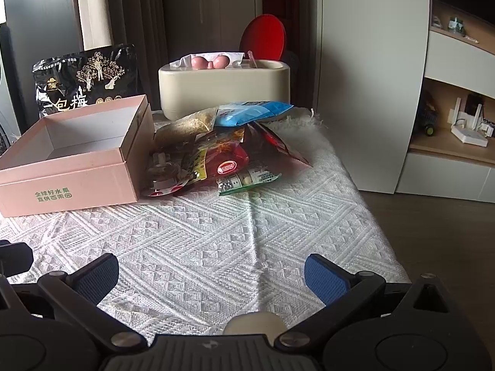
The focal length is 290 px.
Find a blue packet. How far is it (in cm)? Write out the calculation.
Location: (231, 114)
Edges: (216, 117), (291, 107)
Size in the image = √((291 - 216)² + (117 - 107)²) = 76 px
True size ≈ 10.1 cm
Distance from the camera = focal length × true size / size in the image = 290 × 10.1 / 76 = 38.5 cm
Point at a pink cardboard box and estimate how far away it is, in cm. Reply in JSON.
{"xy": [82, 158], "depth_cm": 27.5}
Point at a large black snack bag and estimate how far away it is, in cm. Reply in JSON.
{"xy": [99, 74], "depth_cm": 48.6}
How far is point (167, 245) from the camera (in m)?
0.27
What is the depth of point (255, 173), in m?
0.32
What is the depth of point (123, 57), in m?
0.47
